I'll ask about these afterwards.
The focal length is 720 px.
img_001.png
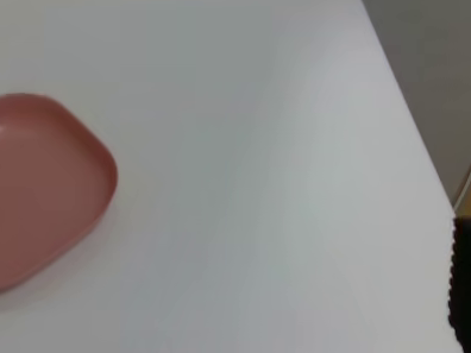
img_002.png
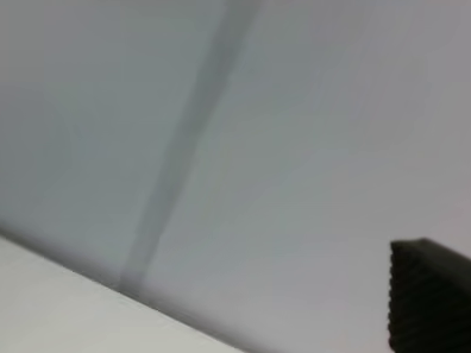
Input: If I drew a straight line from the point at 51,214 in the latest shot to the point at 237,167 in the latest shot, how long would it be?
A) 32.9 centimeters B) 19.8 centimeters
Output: B
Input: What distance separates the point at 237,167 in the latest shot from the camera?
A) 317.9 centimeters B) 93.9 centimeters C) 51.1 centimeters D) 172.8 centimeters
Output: C
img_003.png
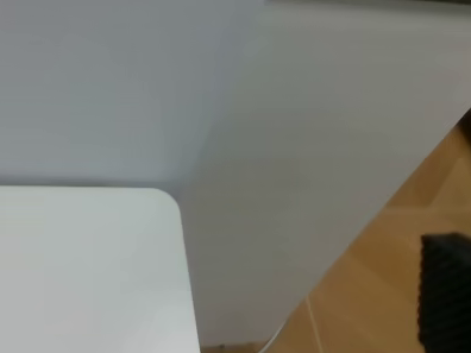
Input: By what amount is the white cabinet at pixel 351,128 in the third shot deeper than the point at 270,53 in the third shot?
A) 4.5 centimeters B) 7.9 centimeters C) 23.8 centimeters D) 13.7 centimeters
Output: D
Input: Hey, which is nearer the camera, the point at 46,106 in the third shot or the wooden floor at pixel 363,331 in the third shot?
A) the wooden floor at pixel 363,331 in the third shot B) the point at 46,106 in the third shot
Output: B
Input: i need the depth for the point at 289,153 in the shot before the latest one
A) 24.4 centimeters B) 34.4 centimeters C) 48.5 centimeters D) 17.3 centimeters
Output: C
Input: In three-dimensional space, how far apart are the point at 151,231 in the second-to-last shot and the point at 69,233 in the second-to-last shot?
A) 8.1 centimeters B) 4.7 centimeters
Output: A
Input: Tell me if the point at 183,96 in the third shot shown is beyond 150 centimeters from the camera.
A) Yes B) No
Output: B
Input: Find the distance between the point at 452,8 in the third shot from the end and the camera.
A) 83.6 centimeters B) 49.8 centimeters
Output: A
